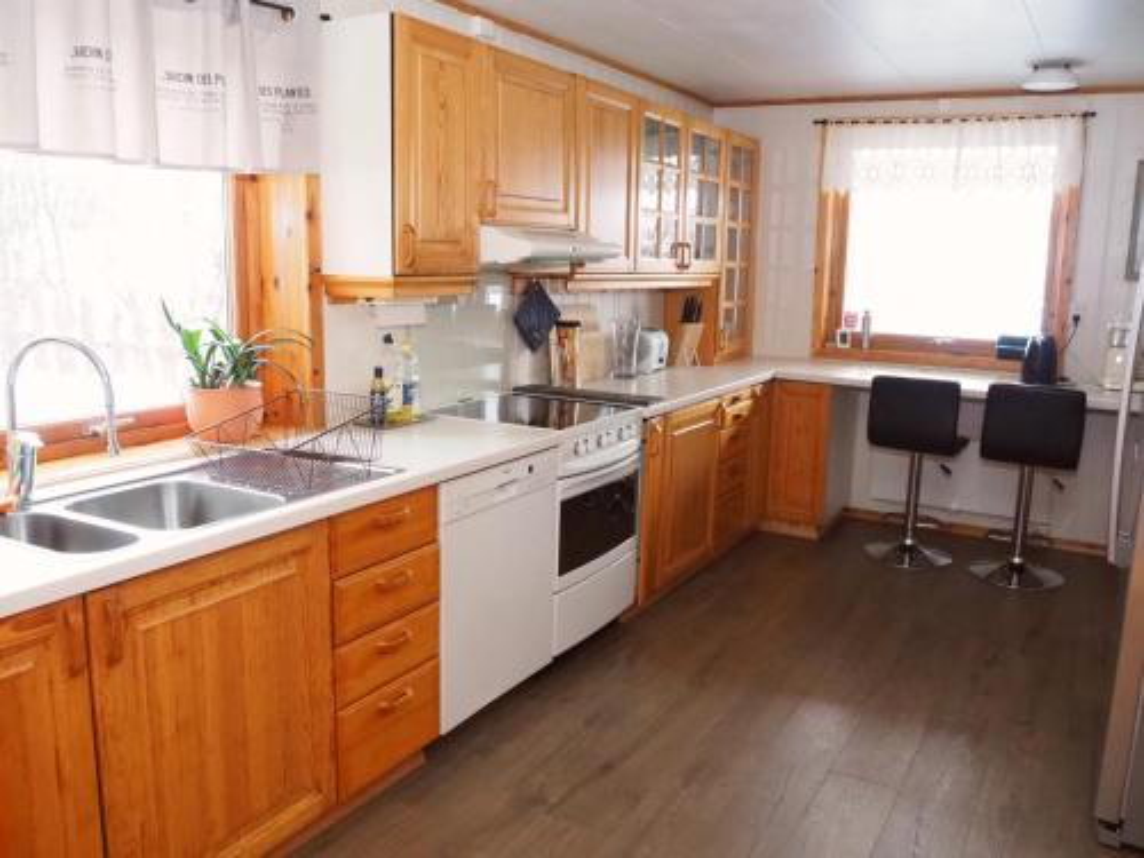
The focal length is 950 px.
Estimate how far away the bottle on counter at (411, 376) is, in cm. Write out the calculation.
Edges: (409, 341), (411, 418)
Actual span: about 25.8 cm
Apparent span = sqrt((411 - 409)^2 + (418 - 341)^2) = 77 px
Depth = focal length * actual span / apparent span = 950 * 25.8 / 77 = 318.3 cm
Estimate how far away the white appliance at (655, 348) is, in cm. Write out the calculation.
Edges: (650, 328), (650, 373)
Actual span: about 21.6 cm
Apparent span = 373 - 328 = 45 px
Depth = focal length * actual span / apparent span = 950 * 21.6 / 45 = 456.0 cm
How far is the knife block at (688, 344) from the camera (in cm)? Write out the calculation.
Edges: (691, 322), (686, 366)
Actual span: about 22.6 cm
Apparent span = sqrt((691 - 686)^2 + (366 - 322)^2) = 44 px
Depth = focal length * actual span / apparent span = 950 * 22.6 / 44 = 488.0 cm
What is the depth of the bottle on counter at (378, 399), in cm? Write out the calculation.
Edges: (378, 365), (378, 425)
Actual span: about 19.0 cm
Apparent span = 425 - 365 = 60 px
Depth = focal length * actual span / apparent span = 950 * 19.0 / 60 = 300.8 cm
